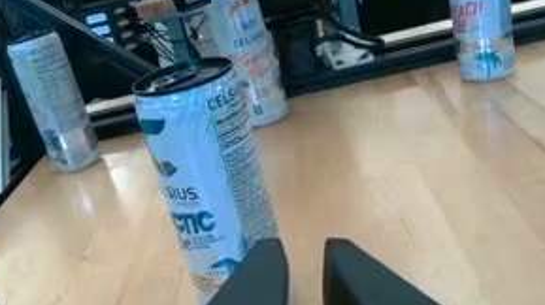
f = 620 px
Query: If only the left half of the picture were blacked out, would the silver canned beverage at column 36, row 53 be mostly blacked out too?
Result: yes
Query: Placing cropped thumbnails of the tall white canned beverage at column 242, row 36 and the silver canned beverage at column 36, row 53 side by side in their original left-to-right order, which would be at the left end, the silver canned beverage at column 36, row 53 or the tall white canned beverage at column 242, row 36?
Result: the silver canned beverage
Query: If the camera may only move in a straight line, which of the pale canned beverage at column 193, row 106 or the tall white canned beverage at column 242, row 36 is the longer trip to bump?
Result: the tall white canned beverage
